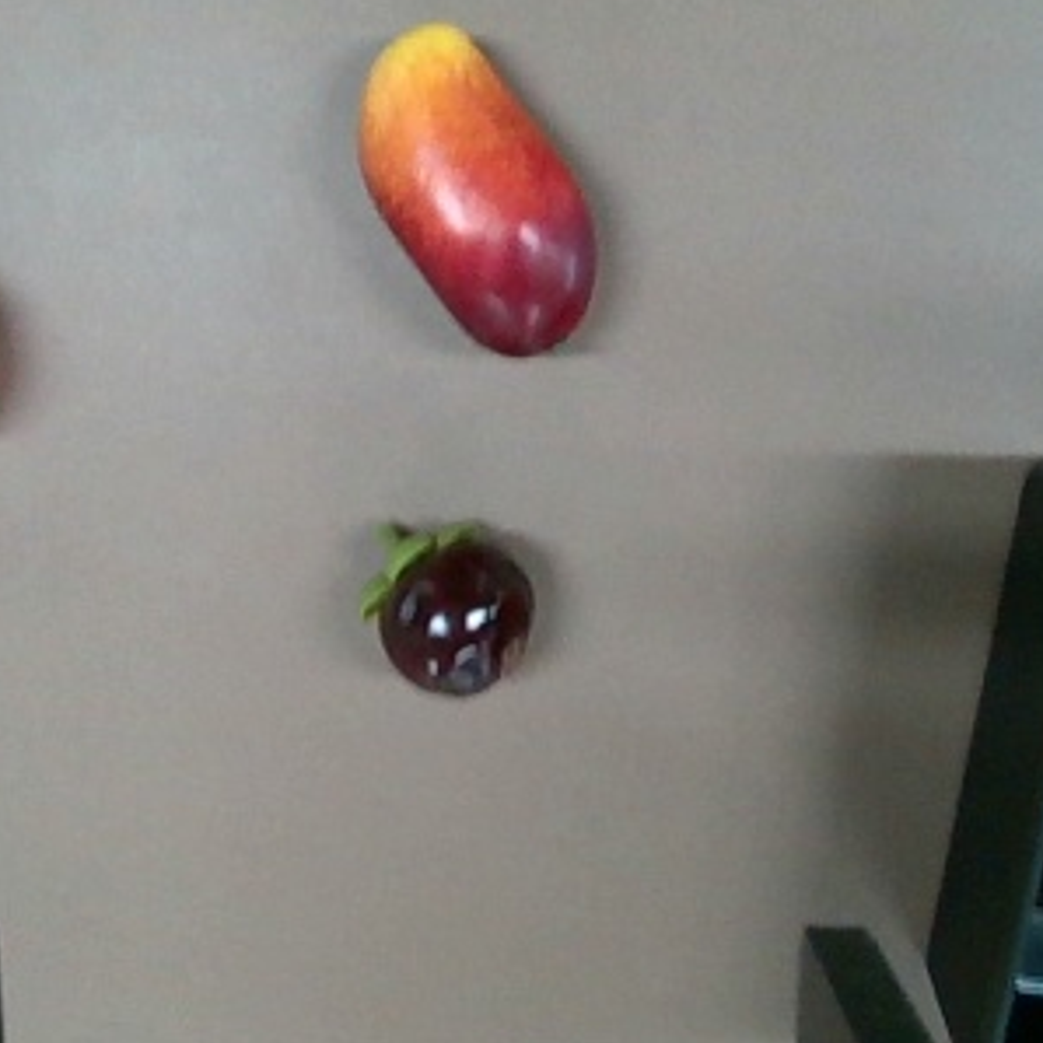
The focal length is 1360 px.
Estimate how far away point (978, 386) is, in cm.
52.1
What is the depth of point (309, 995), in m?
0.58
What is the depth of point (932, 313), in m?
0.52
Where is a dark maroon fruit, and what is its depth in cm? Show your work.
Position in the image: (453, 600)
Edge pixels: (449, 526), (449, 694)
Apparent size = 694 - 526 = 168 px
Real size: about 6.3 cm
Depth = focal length * real size / apparent size = 1360 * 6.3 / 168 = 51.0 cm
